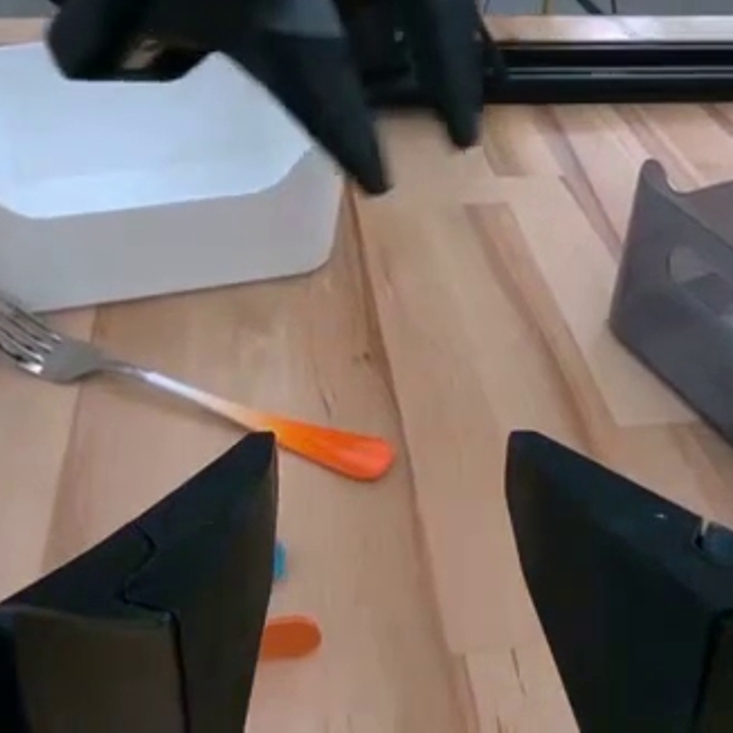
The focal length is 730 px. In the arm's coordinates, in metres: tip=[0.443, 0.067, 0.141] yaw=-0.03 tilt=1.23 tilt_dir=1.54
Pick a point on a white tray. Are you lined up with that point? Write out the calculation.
White tray: pixel (66, 156)
Where the gripper would land if lowered straight down: below the image
Offset right in the image ≈ -0.167 m
Offset up in the image ≈ 0.318 m
Image right, in the arm's axes = (cos(yaw), sin(yaw)) = (cos(-0.03), sin(-0.03)) = (1.000, -0.030)
Image up, in the arm's axes = (-sin(yaw), cos(yaw)) = (0.030, 1.000)
Move = offset right × image right + offset up × image up = -0.167 × (1.000, -0.030) + 0.318 × (0.030, 1.000) = (-0.157, 0.323) m
Goal = tip + move = (0.443, 0.067) + (-0.157, 0.323) = (0.286, 0.390) m
Distance to move = √((-0.157)² + 0.323²) = 0.359 m
Lined up (within 0.02 m)? 0.359 ≥ 0.02, so no
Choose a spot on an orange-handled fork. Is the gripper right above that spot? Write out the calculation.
Orange-handled fork: pixel (52, 354)
Where the gripper would land if lowered straight down: below the image
Offset right in the image ≈ -0.135 m
Offset up in the image ≈ 0.172 m
Image right, in the arm's axes = (cos(yaw), sin(yaw)) = (cos(-0.03), sin(-0.03)) = (1.000, -0.030)
Image up, in the arm's axes = (-sin(yaw), cos(yaw)) = (0.030, 1.000)
Move = offset right × image right + offset up × image up = -0.135 × (1.000, -0.030) + 0.172 × (0.030, 1.000) = (-0.130, 0.176) m
Goal = tip + move = (0.443, 0.067) + (-0.130, 0.176) = (0.313, 0.243) m
Distance to move = √((-0.130)² + 0.176²) = 0.219 m
Lined up (within 0.02 m)? 0.219 ≥ 0.02, so no
